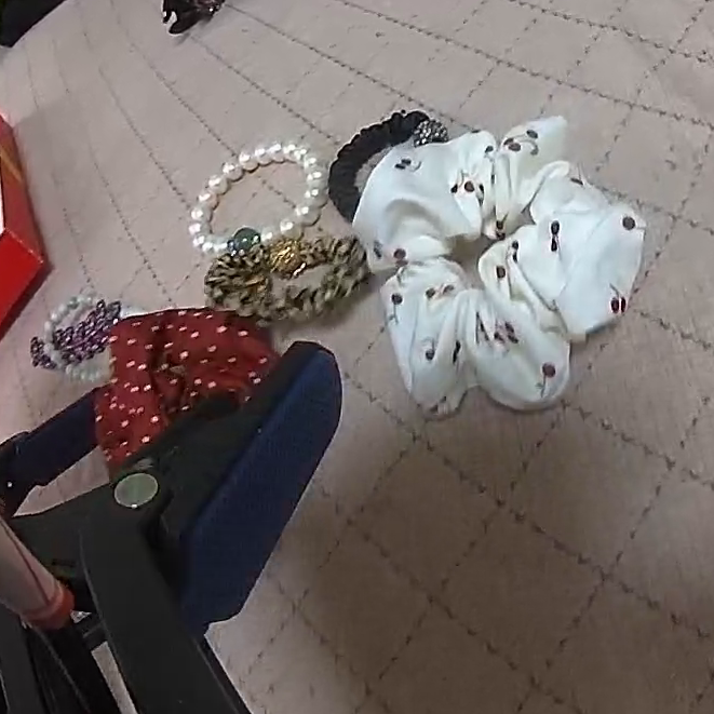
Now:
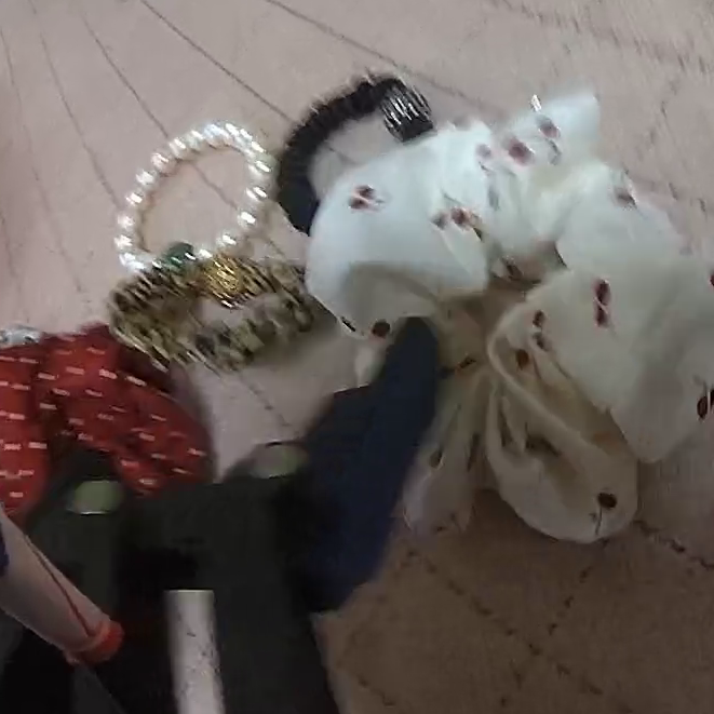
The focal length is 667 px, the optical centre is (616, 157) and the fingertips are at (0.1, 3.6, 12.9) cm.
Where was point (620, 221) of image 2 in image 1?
[572, 193]
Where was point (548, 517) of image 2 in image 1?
[508, 390]
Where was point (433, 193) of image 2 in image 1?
[452, 170]
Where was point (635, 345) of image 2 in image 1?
[572, 260]
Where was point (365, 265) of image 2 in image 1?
[399, 202]
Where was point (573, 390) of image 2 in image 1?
[530, 292]
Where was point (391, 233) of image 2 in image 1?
[419, 185]
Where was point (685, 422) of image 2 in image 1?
[603, 310]
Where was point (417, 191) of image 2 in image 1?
[440, 166]
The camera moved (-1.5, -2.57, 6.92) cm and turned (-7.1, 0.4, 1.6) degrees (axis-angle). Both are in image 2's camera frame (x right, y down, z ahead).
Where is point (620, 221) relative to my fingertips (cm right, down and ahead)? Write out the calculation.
In image 1: (572, 193)
Lens distortion: small
Corrected for the turn = (572, 193) rotated by (7.1, -0.4, -1.6) degrees = (567, 112)
Parallax in y = 112 - 221 = -109 px
Pixels from centre = 112 - 157 = -45 px
Depth = (focal length * move down - pixels from centre * move ahead) / parallax = (667 * (-2.57) - (-45) * 6.92) / (-109) = (-1714.19 - (-311.4)) / (-109) = -1402.79 / (-109) = 12.9 cm
Right of the camera = (x - centre x) * depth / focal length = (620 - 616) * 12.9 / 667 = 0.1 cm
Down from the camera = (y - centre y) * depth / focal length = (221 - 157) * 12.9 / 667 = 1.2 cm
From the fingertips = (right, down, depth) - fingertips = (0.1, 1.2, 12.9) - (0.1, 3.6, 12.9) = (0.0, -2.4, 0.0) cm
Between the fingers? no
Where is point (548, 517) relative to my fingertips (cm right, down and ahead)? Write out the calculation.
In image 1: (508, 390)
Lens distortion: too large to triangulate
Depth by eye: about 11.0 cm
Right of the camera: about -1.3 cm
Down from the camera: about 6.7 cm
From the fingertips = (right, down, depth) - fingertips = (-1.3, 6.7, 11.0) - (0.1, 3.6, 12.9) = (-1.4, 3.1, -1.9) cm
Between the fingers? no
